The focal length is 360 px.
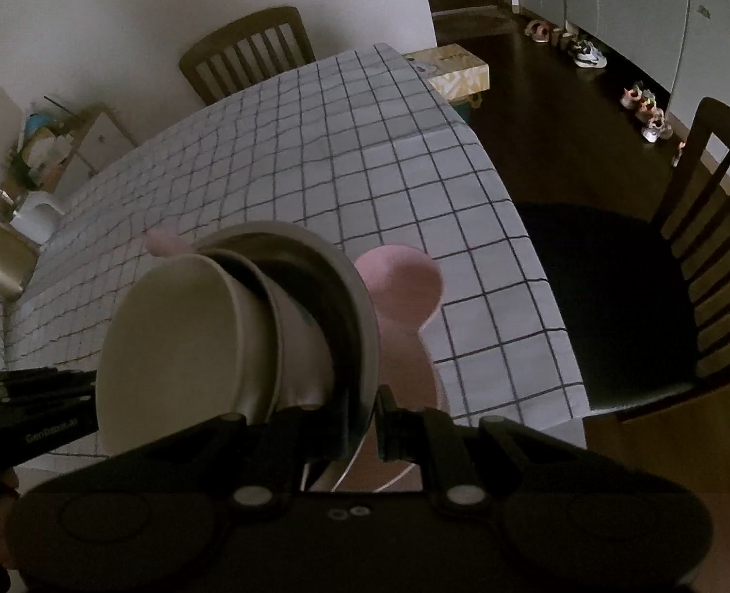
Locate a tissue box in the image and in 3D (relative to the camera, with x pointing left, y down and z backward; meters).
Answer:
(459, 70), at (-0.326, -0.786, -1.044)

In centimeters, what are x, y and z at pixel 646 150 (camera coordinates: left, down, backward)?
(-131.9, -69.8, -120.3)

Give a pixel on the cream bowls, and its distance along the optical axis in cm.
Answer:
[185,346], 16.0 cm

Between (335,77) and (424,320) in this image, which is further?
(335,77)

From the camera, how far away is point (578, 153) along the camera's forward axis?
1281 mm

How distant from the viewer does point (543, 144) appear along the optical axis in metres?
1.343

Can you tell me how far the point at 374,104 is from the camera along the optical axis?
1.536 feet

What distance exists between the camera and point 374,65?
0.535 m

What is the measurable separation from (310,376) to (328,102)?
1.651 feet

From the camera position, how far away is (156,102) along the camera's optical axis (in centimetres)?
110.7

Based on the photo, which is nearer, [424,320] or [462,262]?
[424,320]

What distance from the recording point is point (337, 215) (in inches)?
15.06

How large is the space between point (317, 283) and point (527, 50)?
2492 mm

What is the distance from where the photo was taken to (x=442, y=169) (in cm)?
37.7

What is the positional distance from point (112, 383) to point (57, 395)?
3.93 inches

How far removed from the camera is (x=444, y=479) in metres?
0.060

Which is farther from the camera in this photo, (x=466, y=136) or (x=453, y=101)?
(x=453, y=101)

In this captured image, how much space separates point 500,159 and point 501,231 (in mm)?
1234

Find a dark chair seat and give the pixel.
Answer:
(611,297)

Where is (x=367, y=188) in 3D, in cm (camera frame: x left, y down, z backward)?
(-0.3, -12.0, -38.9)
